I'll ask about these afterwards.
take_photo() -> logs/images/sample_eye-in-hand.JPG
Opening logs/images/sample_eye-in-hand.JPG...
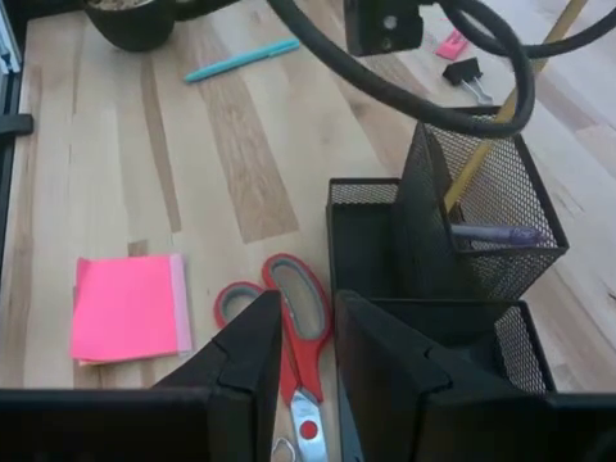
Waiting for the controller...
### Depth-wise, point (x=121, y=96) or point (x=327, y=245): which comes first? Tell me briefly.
Point (x=327, y=245), it seems.

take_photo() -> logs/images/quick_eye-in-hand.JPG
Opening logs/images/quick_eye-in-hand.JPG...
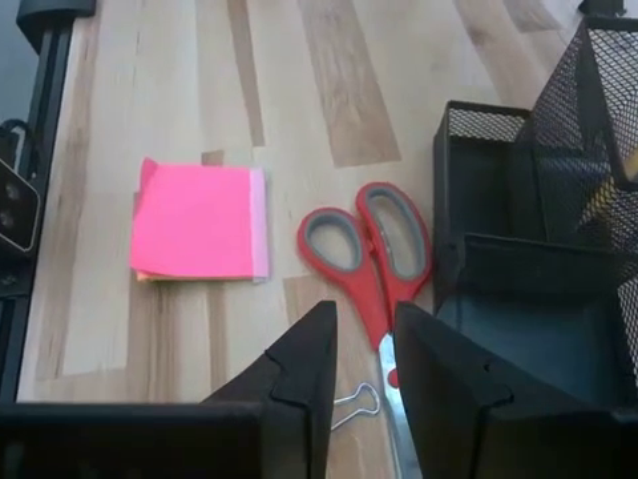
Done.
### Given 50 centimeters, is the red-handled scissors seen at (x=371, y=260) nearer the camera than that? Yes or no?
yes

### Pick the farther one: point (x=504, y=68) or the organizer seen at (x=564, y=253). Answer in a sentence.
Point (x=504, y=68) sits farther back.

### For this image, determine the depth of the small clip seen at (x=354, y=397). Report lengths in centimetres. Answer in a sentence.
It's about 22.1 centimeters away.

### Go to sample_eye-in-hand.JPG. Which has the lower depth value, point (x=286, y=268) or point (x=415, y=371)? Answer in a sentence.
Pretty sure it's point (x=415, y=371).

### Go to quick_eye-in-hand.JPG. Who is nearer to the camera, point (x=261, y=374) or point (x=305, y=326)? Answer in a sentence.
Point (x=261, y=374) is closer.

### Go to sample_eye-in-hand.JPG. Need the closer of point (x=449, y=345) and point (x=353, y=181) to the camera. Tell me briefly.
Should be point (x=449, y=345).

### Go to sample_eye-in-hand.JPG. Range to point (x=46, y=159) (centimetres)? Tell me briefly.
About 36.3 centimeters from the camera.

